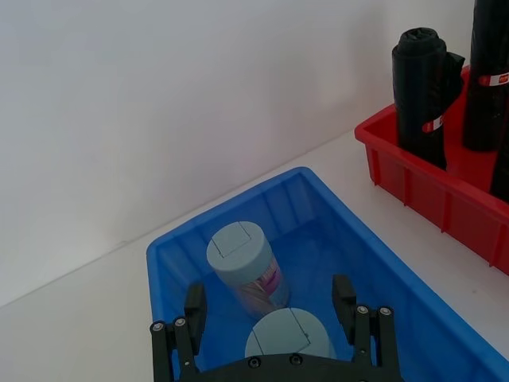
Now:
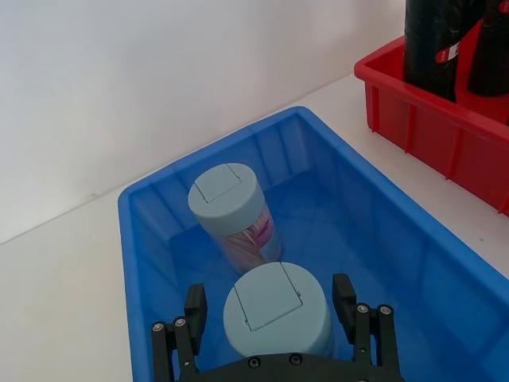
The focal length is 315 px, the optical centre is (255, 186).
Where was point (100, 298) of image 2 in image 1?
[126, 339]
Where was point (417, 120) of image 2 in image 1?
[412, 179]
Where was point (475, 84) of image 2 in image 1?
[467, 142]
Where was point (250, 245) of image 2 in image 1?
[260, 292]
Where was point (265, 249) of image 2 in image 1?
[273, 296]
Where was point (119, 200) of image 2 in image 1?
[147, 252]
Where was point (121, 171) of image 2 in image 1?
[147, 220]
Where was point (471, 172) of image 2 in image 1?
[462, 227]
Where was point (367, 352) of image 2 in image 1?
on the gripper
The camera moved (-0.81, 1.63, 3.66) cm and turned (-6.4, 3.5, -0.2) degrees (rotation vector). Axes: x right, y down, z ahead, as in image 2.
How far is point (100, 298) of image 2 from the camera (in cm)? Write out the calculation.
Match in image 1: (126, 339)
Lens distortion: small
Corrected for the turn = (126, 339) rotated by (6.4, -3.5, 0.2) degrees = (109, 301)
Parallax in x = 109 - 100 = 9 px, too small to triangulate
Depth by eye ≈ 28.4 cm
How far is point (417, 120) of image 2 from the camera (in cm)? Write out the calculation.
Match in image 1: (412, 179)
Lens distortion: small
Corrected for the turn = (412, 179) rotated by (6.4, -3.5, 0.2) degrees = (390, 145)
Parallax in x = 390 - 417 = -27 px
Pixels from centre = 390 - 255 = 135 px
Depth = (focal length · move right - pixels from centre · move ahead) / parallax = (315 · (-0.81) - 135 · 3.66) / (-27) = (-255.15 - 494.1) / (-27) = -749.25 / (-27) = 27.8 cm
